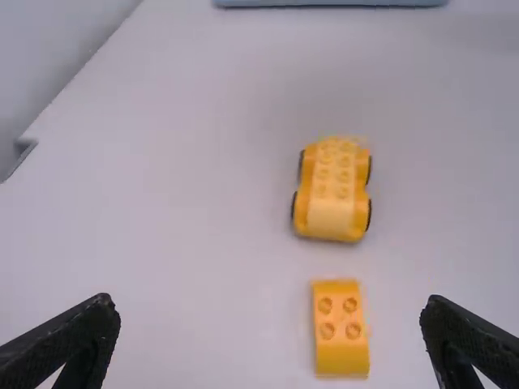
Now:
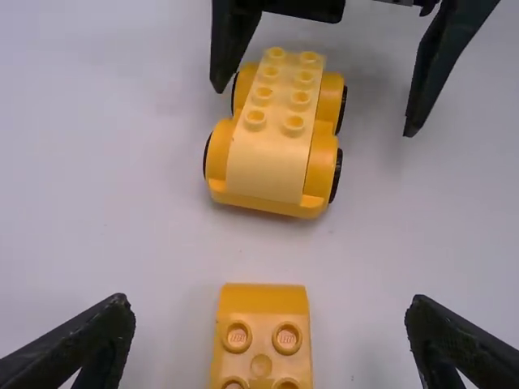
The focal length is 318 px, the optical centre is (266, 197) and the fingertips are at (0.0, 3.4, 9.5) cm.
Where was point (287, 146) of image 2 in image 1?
[340, 204]
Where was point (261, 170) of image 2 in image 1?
[327, 218]
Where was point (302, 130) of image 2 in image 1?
[348, 194]
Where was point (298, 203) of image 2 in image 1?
[348, 234]
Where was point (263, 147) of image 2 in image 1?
[328, 206]
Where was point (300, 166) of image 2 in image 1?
[349, 214]
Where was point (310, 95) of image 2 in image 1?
[350, 171]
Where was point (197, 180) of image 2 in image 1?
[286, 221]
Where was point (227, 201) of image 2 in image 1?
[307, 234]
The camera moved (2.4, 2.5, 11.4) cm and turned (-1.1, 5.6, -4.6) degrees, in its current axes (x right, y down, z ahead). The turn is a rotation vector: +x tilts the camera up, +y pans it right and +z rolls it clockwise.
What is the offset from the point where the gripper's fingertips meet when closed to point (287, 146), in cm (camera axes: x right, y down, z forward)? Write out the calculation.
Match in image 1: (340, 204)
Lens distortion: small
With the camera's turn undone = (340, 204) rotated by (1.1, -5.6, 4.6) degrees = (307, 202)
Parallax in y = 202 - 146 = 56 px
Pixels from centre = 202 - 197 = 5 px
Depth = (focal length * move down - pixels from centre * move ahead) / parallax = (318 * 2.5 - 5 * 11.4) / 56 = (795 - 57) / 56 = 738 / 56 = 13.2 cm
Right of the camera = (x - centre x) * depth / focal length = (287 - 266) * 13.2 / 318 = 0.9 cm
Down from the camera = (y - centre y) * depth / focal length = (146 - 197) * 13.2 / 318 = -2.1 cm
Offset = (right, down, depth) - fingertips = (0.9, -2.1, 13.2) - (0.0, 3.4, 9.5) = (0.9, -5.5, 3.7) cm
Between the fingers? no
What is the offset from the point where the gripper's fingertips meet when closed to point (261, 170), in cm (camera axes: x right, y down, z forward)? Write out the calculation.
Match in image 1: (327, 218)
Lens distortion: small
With the camera's turn undone = (327, 218) rotated by (1.1, -5.6, 4.6) degrees = (294, 215)
Parallax in y = 215 - 170 = 45 px
Pixels from centre = 215 - 197 = 18 px
Depth = (focal length * move down - pixels from centre * move ahead) / parallax = (318 * 2.5 - 18 * 11.4) / 45 = (795 - 205.2) / 45 = 589.8 / 45 = 13.1 cm
Right of the camera = (x - centre x) * depth / focal length = (261 - 266) * 13.1 / 318 = -0.2 cm
Down from the camera = (y - centre y) * depth / focal length = (170 - 197) * 13.1 / 318 = -1.1 cm
Offset = (right, down, depth) - fingertips = (-0.2, -1.1, 13.1) - (0.0, 3.4, 9.5) = (-0.2, -4.5, 3.6) cm
Between the fingers? no
